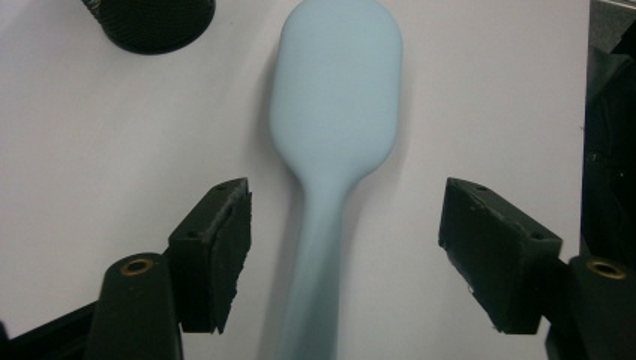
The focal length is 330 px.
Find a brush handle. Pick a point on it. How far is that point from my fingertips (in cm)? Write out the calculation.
Where the fingertips would meet: at (347, 198), depth ≈ 11.2 cm
Brush handle: at (309, 326), depth ≈ 14.8 cm
Forward = object depth - fingertip depth = 14.8 - 11.2 = 3.6 cm
Right of the fingertips ≈ -1.4 cm
Down from the fingertips ≈ 6.1 cm
Straight-line distance = √(forward² + right² + down²) = √(3.6² + (-1.4)² + 6.1²) = 7.2 cm
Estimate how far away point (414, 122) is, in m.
0.21
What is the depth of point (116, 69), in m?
0.22
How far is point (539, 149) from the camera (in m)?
0.21
